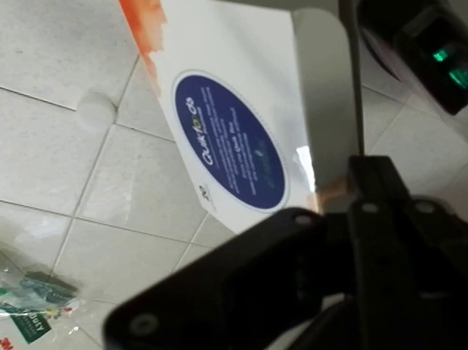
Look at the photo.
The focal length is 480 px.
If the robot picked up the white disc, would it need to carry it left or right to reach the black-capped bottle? Right
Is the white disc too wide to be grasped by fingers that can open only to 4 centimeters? No
